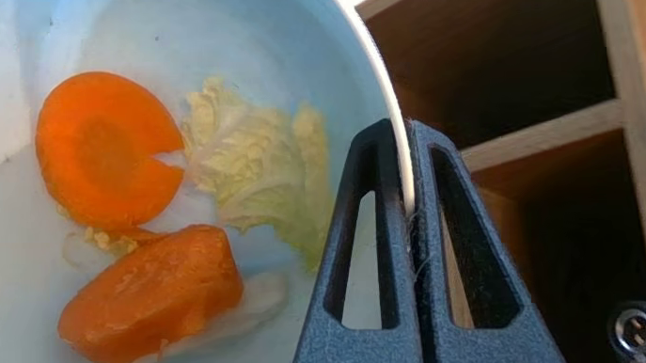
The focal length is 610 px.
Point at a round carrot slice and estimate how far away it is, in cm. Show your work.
Location: (106, 125)
Edge pixels: (109, 73), (109, 228)
Size in the image = 228 - 73 = 155 px
True size ~ 4.0 cm
Distance = focal length * true size / size in the image = 610 * 4.0 / 155 = 15.7 cm
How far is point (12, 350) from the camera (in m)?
0.14
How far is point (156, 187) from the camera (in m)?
0.16
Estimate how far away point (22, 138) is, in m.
0.15
